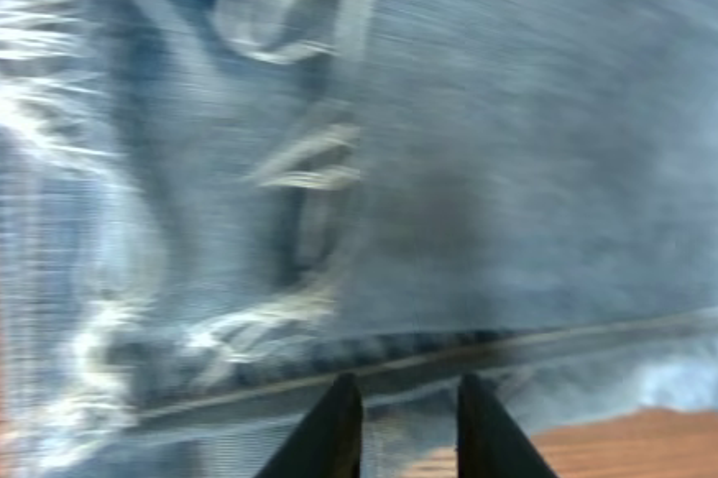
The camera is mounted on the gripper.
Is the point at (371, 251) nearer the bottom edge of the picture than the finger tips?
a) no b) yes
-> a
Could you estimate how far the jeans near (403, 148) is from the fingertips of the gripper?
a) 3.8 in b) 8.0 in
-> a
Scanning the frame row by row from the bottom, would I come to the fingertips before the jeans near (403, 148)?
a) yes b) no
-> a
